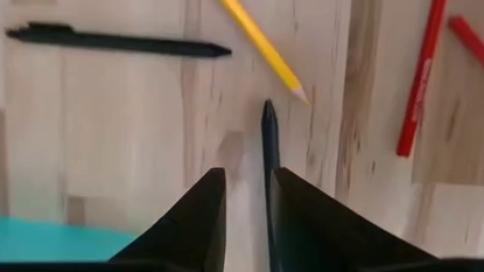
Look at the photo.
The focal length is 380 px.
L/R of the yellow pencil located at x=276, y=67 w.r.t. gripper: right
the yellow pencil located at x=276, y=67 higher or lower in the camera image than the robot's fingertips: higher
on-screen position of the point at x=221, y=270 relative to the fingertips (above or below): below
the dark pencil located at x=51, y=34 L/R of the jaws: left
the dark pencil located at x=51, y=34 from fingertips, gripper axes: 11.7 cm to the left / 2.1 cm up / 14.9 cm forward
